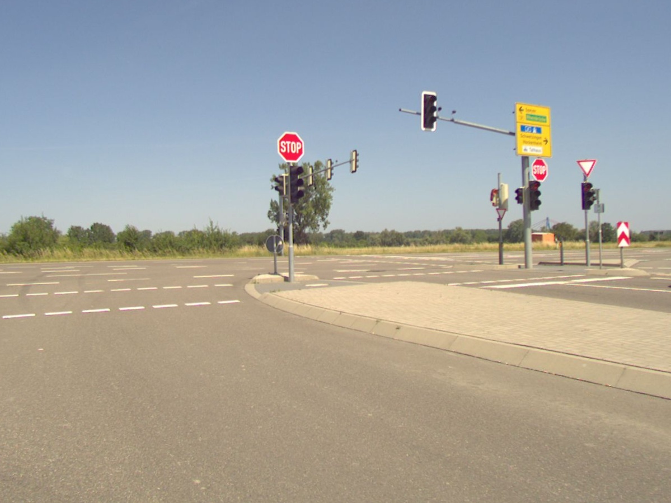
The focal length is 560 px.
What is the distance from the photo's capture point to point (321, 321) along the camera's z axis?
9173 millimetres

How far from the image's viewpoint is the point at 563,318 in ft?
25.7

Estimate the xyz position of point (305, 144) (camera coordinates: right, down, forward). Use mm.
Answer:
(-932, -3228, 17273)

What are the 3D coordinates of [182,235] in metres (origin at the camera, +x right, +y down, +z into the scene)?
(-11.44, -1.13, 40.79)

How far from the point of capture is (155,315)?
391 inches

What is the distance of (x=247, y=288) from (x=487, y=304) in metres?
7.64

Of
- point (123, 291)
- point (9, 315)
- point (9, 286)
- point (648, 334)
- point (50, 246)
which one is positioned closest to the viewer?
point (648, 334)

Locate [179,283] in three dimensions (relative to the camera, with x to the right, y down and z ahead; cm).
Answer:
(-481, 97, 1690)

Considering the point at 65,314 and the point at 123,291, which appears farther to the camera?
the point at 123,291

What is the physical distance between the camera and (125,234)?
39.0 metres

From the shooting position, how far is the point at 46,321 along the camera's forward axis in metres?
9.30

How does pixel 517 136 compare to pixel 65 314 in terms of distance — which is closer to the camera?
pixel 65 314

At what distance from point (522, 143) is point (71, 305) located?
57.7 feet

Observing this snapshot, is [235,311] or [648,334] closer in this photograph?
[648,334]

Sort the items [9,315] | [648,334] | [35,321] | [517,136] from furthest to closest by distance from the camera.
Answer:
[517,136], [9,315], [35,321], [648,334]

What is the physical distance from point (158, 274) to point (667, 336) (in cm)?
1818

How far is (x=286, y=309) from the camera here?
1053cm

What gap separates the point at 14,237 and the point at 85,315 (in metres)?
29.3

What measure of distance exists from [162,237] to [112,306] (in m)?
29.8

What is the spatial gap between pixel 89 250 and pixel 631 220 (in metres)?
32.6

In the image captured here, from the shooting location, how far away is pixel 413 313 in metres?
8.70

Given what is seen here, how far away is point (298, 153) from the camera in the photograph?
17.1m

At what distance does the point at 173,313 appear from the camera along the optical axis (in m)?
10.3
